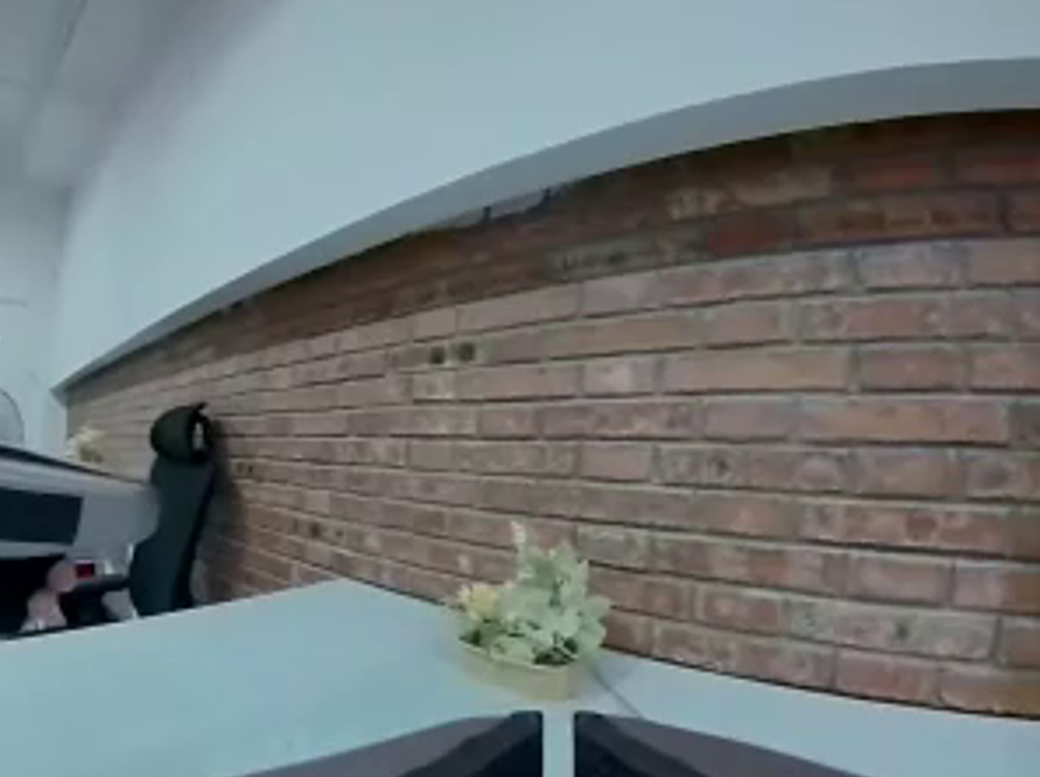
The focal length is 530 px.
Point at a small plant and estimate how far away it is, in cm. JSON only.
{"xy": [541, 617], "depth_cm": 59.0}
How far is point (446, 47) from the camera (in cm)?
71.2
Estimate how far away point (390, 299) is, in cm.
96.9
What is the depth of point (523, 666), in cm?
57.0
